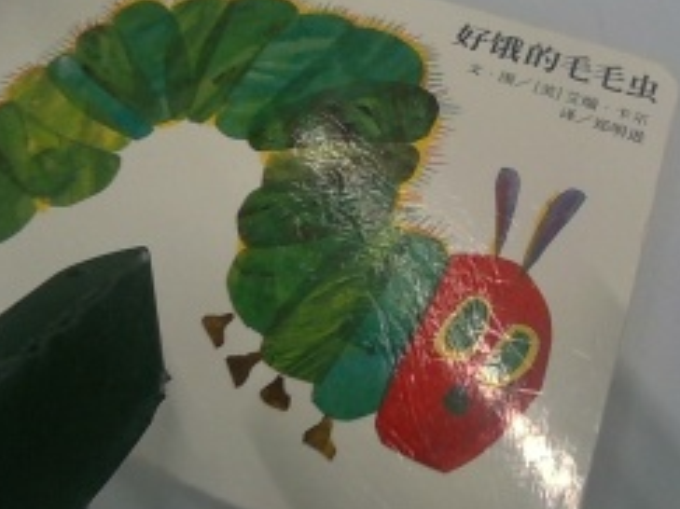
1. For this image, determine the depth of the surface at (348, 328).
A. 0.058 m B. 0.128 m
B
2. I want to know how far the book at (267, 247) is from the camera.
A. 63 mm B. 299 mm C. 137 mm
C
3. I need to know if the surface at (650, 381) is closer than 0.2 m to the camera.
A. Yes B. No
A
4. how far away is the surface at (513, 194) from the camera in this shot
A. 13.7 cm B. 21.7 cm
A
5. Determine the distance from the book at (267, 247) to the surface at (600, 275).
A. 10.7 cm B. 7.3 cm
B
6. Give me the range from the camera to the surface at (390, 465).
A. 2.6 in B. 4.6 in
B
